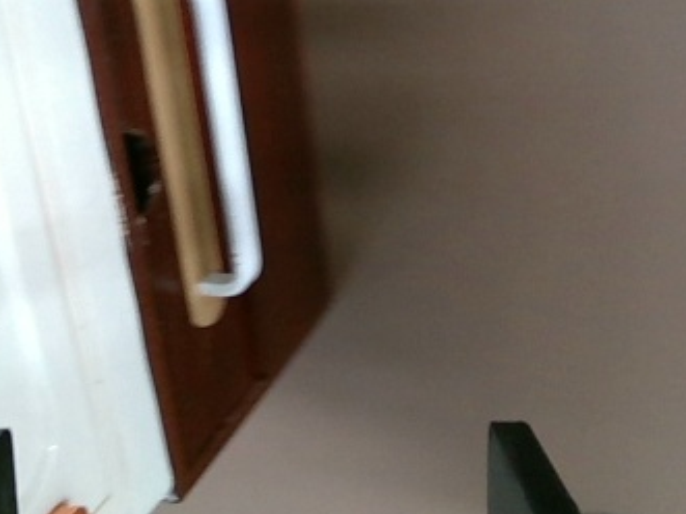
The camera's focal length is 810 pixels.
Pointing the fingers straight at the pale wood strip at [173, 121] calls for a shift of 5.2 cm to the left and 2.3 cm up.
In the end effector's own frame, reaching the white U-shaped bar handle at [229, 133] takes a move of 2.4 cm to the left, 1.8 cm up and 23.6 cm forward.
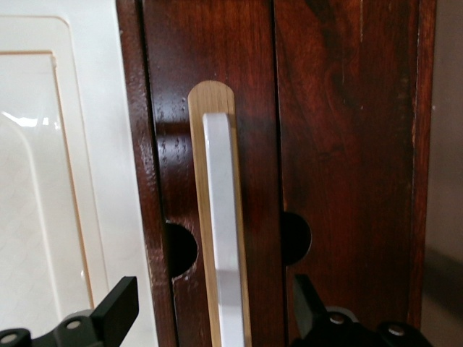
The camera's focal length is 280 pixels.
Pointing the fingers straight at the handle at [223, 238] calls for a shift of 0.7 cm to the right and 1.7 cm up.
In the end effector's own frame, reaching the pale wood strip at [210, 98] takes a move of 0.2 cm to the left, 9.8 cm up and 2.6 cm forward.
